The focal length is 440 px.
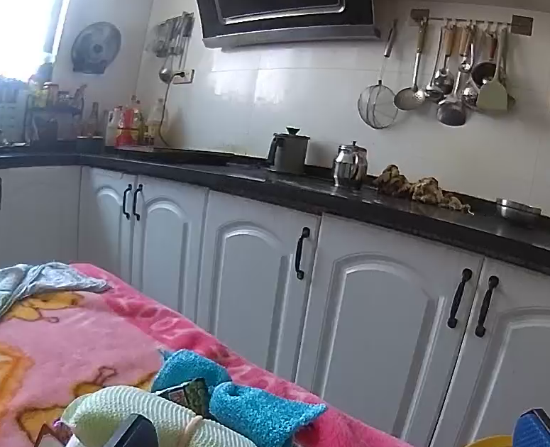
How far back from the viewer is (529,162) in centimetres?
119.7

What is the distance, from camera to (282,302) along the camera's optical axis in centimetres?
112.1

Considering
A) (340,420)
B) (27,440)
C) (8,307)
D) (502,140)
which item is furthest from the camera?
(502,140)

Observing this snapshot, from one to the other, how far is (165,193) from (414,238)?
33.59 inches

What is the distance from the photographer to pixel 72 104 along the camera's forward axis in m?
2.099

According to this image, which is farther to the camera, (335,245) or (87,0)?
(87,0)

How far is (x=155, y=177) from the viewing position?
1447mm

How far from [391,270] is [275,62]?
124.6 cm

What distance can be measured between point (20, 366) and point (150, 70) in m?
2.260

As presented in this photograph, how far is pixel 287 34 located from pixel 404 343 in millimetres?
1345

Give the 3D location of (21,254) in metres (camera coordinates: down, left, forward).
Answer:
(0.081, 1.065, 1.612)

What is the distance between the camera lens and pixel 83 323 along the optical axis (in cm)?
57.2

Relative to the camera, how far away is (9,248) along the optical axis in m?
1.565

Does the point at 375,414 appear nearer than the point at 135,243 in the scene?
Yes

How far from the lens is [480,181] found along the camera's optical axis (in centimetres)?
130.2

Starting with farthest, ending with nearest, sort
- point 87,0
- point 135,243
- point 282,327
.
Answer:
point 87,0, point 135,243, point 282,327

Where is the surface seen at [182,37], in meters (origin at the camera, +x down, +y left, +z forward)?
(-1.036, 0.526, 2.226)

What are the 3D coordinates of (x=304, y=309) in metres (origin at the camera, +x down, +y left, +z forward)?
(0.214, -0.074, 1.076)

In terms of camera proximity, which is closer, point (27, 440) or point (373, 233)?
point (27, 440)

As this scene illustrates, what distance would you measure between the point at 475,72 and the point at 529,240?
71.5cm

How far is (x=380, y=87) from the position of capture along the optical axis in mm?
1490

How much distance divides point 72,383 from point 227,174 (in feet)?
2.916

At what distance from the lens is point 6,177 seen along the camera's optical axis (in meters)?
1.520
